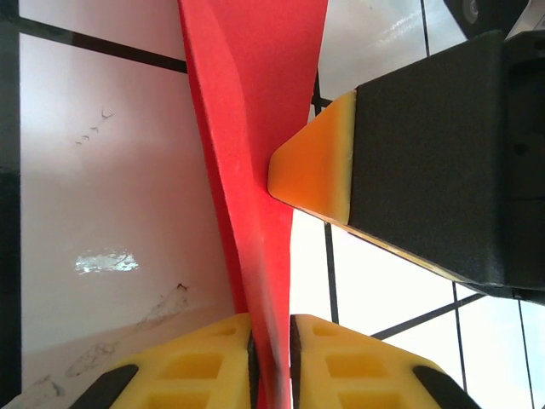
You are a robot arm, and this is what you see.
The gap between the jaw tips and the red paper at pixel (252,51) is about 9.0 cm.
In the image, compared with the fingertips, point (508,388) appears lower.
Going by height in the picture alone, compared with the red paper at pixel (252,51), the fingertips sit lower.
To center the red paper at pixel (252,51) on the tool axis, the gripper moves 0.8 cm to the left and 6.9 cm up.
